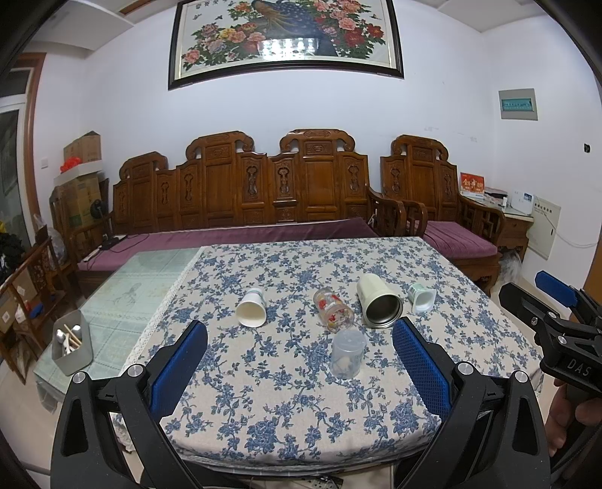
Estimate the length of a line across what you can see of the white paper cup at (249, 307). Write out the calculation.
Real span ~ 6.8 cm
Edge pixels: (236, 307), (266, 307)
Span in pixels = 266 - 236 = 30 px
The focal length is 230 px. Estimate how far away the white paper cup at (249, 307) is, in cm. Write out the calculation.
Distance = focal length * real span / span in pixels = 230 * 6.8 / 30 = 52.1 cm
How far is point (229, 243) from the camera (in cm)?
128.5
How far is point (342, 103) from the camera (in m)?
1.383
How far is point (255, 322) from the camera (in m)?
0.509
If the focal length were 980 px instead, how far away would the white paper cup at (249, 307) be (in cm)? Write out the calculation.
Distance = focal length * real span / span in pixels = 980 * 6.8 / 30 = 222.1 cm
